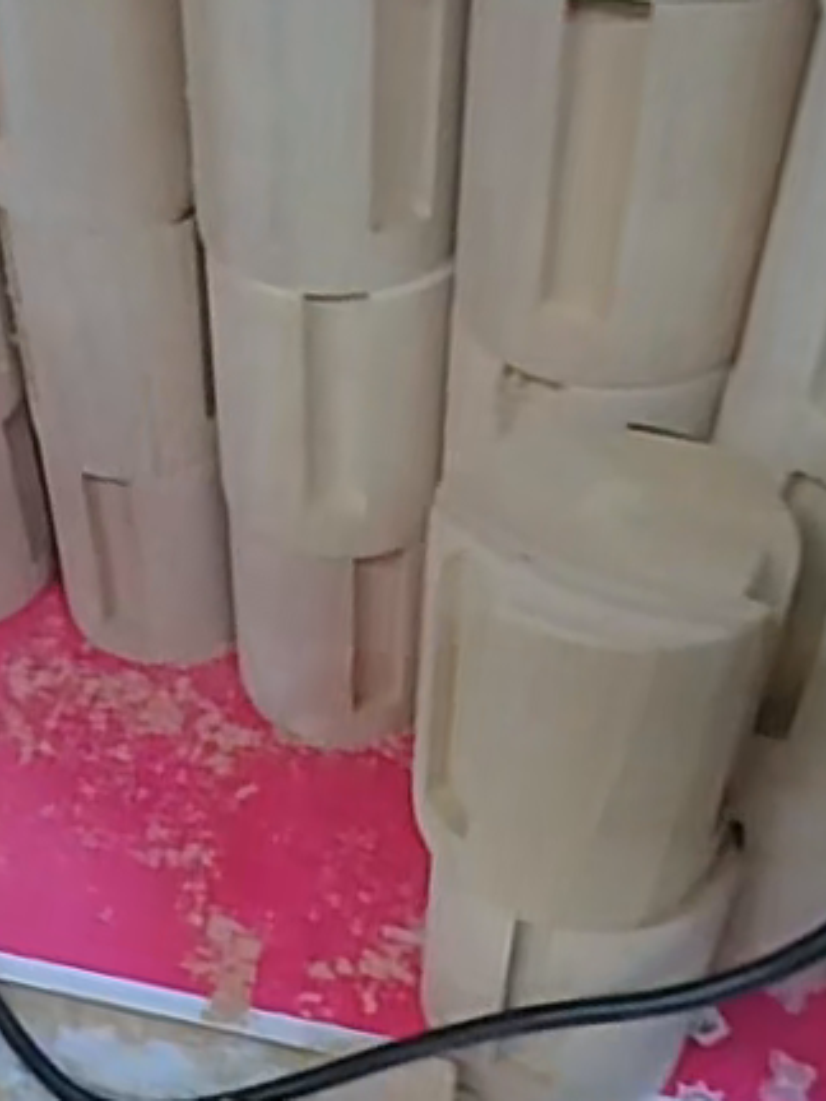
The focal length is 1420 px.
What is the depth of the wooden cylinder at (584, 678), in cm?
34.5
